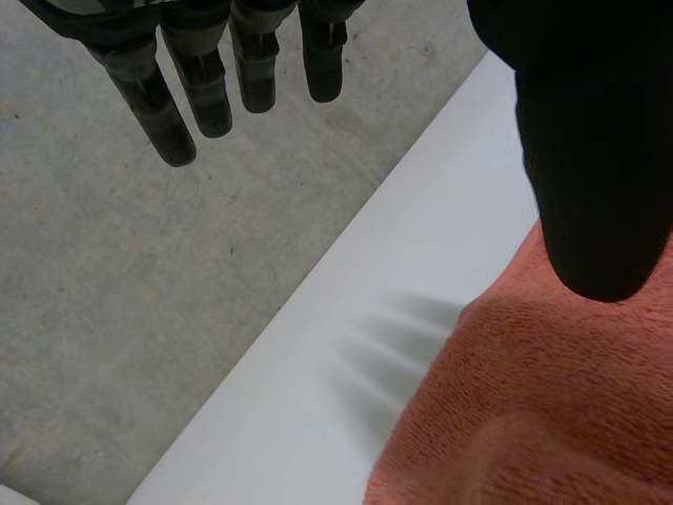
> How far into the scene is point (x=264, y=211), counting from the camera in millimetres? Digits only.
551
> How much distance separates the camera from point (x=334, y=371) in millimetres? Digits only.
332
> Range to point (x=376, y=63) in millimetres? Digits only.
599
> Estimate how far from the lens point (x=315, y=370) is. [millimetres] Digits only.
356
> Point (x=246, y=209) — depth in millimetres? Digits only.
542
